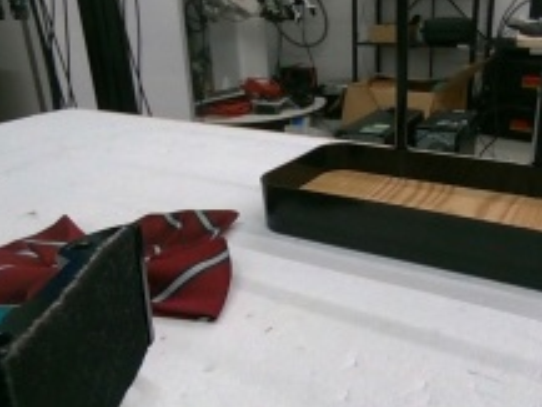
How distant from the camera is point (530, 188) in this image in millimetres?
322

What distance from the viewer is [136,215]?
36.0 centimetres

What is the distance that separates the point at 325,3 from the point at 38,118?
283.3 cm

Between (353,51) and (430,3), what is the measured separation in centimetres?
49.8

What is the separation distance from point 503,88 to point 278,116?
1132 mm

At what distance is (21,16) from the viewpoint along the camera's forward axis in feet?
6.463

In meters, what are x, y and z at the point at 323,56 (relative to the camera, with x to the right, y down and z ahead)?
(0.330, -0.904, 3.367)

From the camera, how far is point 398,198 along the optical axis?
33.8 cm

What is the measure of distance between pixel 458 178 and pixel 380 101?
2.368 metres

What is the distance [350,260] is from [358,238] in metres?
0.014

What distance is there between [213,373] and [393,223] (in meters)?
0.122

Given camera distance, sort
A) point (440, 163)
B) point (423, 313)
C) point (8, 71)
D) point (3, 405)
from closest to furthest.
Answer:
point (3, 405) < point (423, 313) < point (440, 163) < point (8, 71)

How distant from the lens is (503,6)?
2.827m

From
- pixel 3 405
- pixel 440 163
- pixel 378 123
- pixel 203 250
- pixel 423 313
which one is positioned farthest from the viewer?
pixel 378 123

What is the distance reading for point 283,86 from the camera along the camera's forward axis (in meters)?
3.191

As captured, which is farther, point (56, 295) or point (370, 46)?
point (370, 46)

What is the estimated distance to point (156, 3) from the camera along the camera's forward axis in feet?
7.728

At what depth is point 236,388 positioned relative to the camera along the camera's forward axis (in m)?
0.197

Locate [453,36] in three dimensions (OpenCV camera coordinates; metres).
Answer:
(0.946, -0.865, 2.774)

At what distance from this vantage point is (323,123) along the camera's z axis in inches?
120.76

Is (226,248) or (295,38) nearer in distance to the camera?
(226,248)

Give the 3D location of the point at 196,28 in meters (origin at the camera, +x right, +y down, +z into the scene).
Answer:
(-0.387, -0.921, 2.952)

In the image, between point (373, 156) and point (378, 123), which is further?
point (378, 123)
